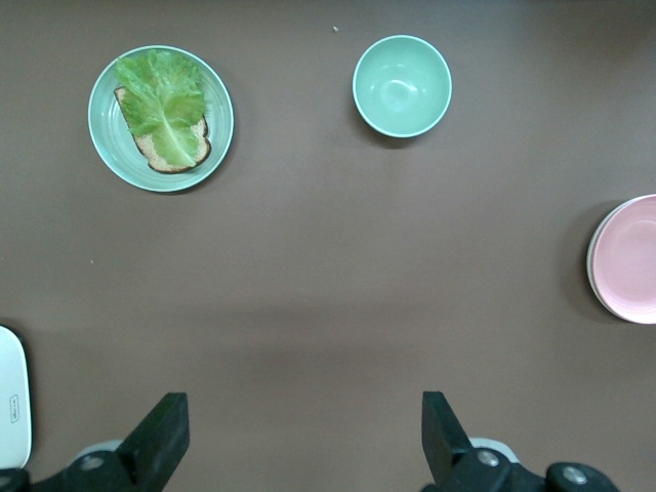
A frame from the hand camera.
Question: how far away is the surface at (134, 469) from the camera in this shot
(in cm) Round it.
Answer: Its depth is about 11 cm.

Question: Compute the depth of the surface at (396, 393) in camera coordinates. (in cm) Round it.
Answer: I'd say 62 cm.

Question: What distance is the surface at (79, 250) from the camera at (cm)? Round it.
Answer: Depth: 59 cm.

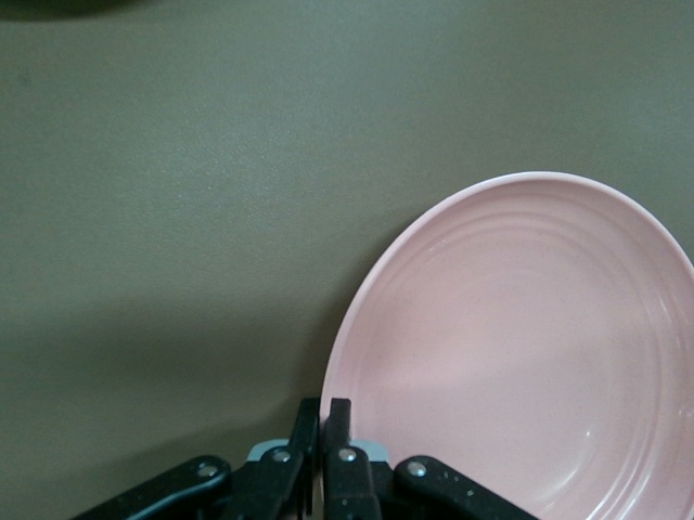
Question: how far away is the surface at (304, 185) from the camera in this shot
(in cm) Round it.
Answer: Its depth is about 17 cm.

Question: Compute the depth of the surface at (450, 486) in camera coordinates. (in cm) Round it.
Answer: I'd say 10 cm.

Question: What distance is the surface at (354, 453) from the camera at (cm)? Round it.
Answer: Depth: 12 cm.

